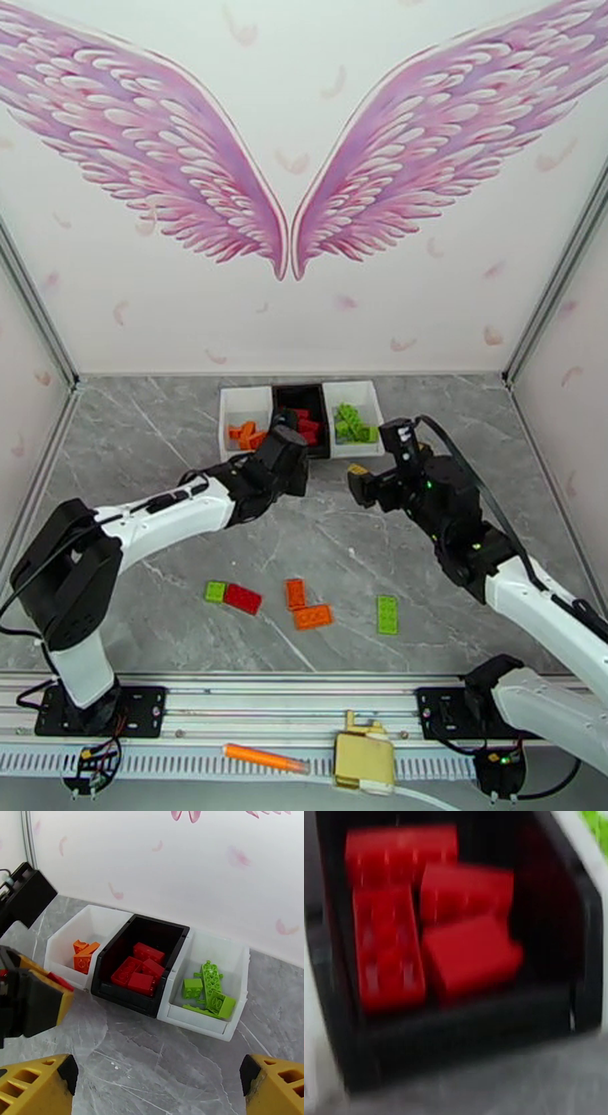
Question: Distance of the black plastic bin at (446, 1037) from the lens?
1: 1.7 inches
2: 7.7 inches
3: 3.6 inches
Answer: 2

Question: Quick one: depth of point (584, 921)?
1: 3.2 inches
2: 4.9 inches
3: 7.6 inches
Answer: 3

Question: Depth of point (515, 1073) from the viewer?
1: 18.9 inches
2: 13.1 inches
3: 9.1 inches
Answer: 3

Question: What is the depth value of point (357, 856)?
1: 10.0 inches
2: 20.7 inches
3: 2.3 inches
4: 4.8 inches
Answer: 1

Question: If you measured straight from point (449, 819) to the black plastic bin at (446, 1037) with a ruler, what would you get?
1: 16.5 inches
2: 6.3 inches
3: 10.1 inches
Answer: 2

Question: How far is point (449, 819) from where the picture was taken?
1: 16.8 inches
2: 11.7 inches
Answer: 2

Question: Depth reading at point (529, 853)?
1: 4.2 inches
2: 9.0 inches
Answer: 2

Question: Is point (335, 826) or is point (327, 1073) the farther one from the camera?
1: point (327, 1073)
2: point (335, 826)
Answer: 2

